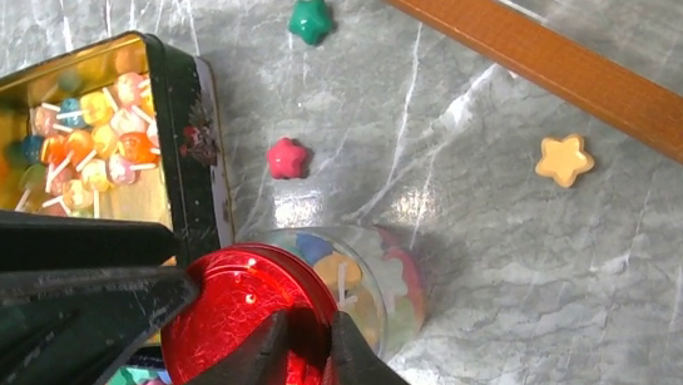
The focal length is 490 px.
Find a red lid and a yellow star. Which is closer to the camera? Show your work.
Red lid: at (248, 281), depth: about 15.6 cm
Yellow star: at (565, 159), depth: about 21.8 cm
Depths: 15.6 < 21.8
Closer: red lid
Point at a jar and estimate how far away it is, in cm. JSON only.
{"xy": [371, 275], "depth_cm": 20.7}
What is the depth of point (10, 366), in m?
0.133
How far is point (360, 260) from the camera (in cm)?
20.5
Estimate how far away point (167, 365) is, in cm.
16.9
